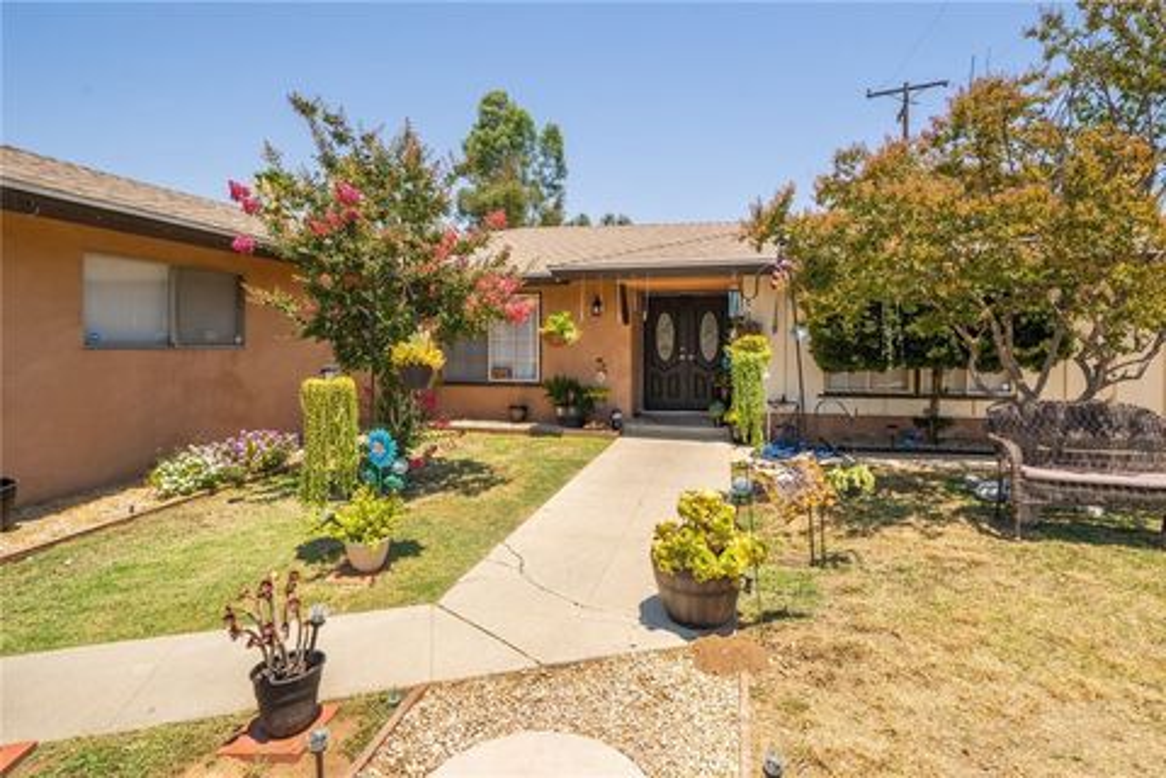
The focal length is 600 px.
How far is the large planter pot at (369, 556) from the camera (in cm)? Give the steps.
Opposite edges: (343, 549), (389, 549)
Actual size ≈ 39.4 cm
Size in pixels = 389 − 343 = 46 px
Distance = focal length × actual size ÷ size in pixels = 600 × 39.4 ÷ 46 = 513.9 cm
